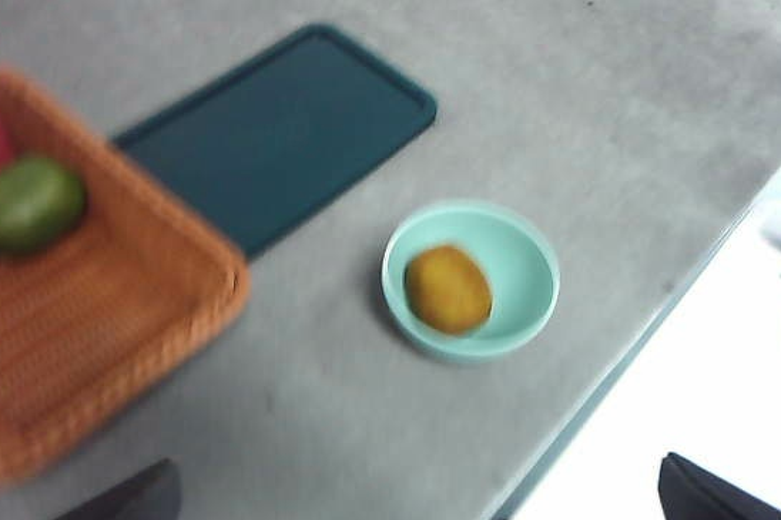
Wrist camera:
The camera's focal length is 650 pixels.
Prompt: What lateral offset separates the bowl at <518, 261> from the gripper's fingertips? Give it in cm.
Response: 6.9 cm right

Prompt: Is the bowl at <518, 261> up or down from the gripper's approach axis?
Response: down

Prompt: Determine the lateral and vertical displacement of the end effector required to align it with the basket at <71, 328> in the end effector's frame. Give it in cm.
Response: 23.4 cm left / 8.7 cm down

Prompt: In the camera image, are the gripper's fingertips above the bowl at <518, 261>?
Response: no

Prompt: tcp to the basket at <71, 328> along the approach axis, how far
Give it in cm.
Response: 29.8 cm

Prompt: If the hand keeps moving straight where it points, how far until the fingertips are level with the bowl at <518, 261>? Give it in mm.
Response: 351 mm

